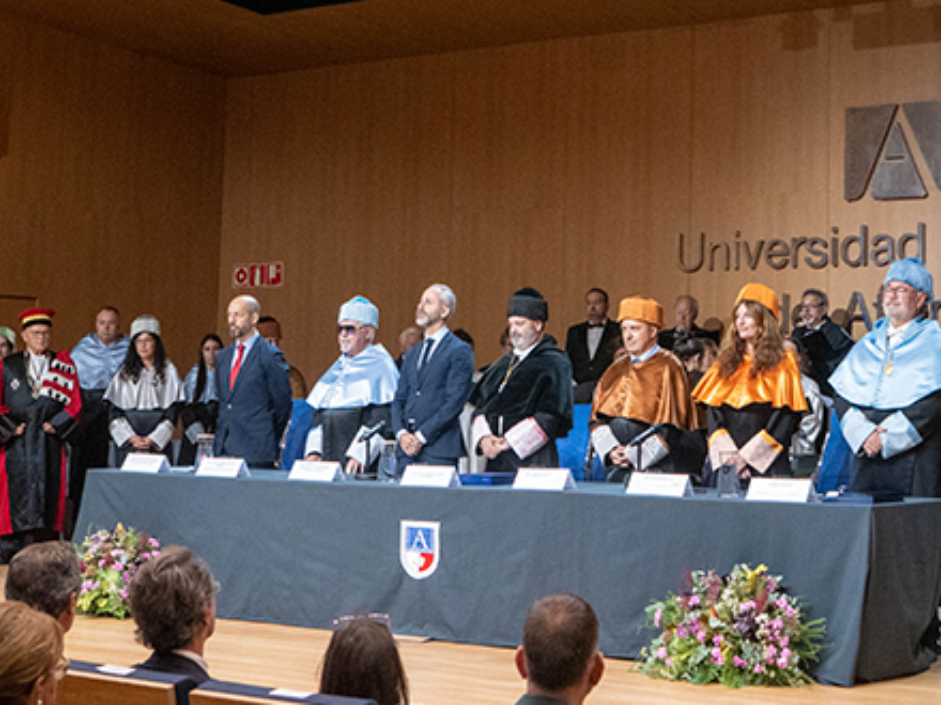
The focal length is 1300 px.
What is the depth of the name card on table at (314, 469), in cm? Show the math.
Edges: (288, 472), (342, 475)
Physical size ≈ 24.8 cm
Size in pixels = √((342 - 288)² + (475 - 472)²) = 54 px
Distance = focal length · physical size / size in pixels = 1300 · 24.8 / 54 = 597.0 cm
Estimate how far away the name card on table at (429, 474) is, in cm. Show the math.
Edges: (400, 477), (459, 478)
Physical size ≈ 25.8 cm
Size in pixels = √((459 - 400)² + (478 - 477)²) = 59 px
Distance = focal length · physical size / size in pixels = 1300 · 25.8 / 59 = 568.5 cm
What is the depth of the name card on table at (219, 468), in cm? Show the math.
Edges: (196, 467), (248, 469)
Physical size ≈ 25.2 cm
Size in pixels = √((248 - 196)² + (469 - 467)²) = 52 px
Distance = focal length · physical size / size in pixels = 1300 · 25.2 / 52 = 630.0 cm
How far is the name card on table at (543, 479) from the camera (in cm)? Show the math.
Edges: (513, 480), (575, 480)
Physical size ≈ 25.8 cm
Size in pixels = 575 - 513 = 62 px
Distance = focal length · physical size / size in pixels = 1300 · 25.8 / 62 = 541.0 cm
